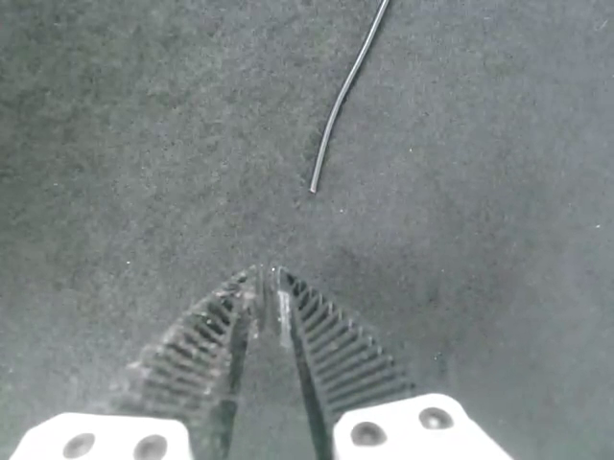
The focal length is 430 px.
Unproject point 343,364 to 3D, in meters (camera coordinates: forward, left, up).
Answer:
(0.093, -0.009, -0.030)

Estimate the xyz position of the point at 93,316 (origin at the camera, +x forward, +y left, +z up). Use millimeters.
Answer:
(177, 84, -38)

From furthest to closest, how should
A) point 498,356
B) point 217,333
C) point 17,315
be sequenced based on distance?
1. point 498,356
2. point 17,315
3. point 217,333

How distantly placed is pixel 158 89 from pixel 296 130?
2.30 inches

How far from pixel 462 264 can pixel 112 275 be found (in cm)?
15.9

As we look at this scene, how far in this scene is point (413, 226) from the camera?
0.672 ft

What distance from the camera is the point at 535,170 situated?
217 mm

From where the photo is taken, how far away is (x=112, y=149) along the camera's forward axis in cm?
17.4

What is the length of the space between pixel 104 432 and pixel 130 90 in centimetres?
13.8

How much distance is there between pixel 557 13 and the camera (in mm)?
212

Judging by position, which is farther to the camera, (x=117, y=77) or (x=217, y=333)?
(x=117, y=77)

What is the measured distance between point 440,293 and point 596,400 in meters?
0.12

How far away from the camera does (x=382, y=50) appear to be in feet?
0.64

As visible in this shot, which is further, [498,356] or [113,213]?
[498,356]

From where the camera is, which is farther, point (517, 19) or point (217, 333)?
point (517, 19)

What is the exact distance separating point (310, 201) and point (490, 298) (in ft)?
0.34

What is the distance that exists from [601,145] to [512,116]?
54 mm

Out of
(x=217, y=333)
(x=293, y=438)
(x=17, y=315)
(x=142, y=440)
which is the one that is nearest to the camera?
(x=142, y=440)

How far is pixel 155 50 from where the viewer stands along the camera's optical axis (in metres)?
0.17

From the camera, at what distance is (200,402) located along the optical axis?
0.08m

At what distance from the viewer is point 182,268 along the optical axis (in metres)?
0.18

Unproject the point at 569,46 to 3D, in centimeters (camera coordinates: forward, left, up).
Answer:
(21.5, -13.2, 8.7)

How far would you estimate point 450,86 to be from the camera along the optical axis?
20.3cm
